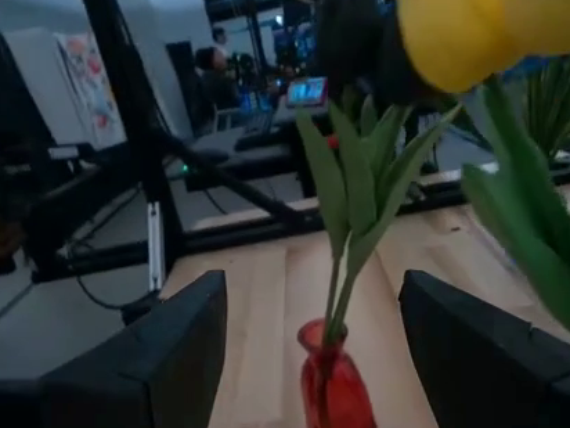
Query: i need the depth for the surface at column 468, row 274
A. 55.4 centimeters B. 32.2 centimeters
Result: A. 55.4 centimeters
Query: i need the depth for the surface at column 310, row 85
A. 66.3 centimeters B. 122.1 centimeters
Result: B. 122.1 centimeters
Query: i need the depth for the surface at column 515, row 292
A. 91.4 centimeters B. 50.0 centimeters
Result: B. 50.0 centimeters
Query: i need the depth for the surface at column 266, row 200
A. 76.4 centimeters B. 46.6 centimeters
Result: A. 76.4 centimeters
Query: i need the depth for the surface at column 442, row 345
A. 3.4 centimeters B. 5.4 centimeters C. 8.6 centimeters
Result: C. 8.6 centimeters
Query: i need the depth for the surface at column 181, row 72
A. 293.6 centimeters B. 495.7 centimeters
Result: B. 495.7 centimeters
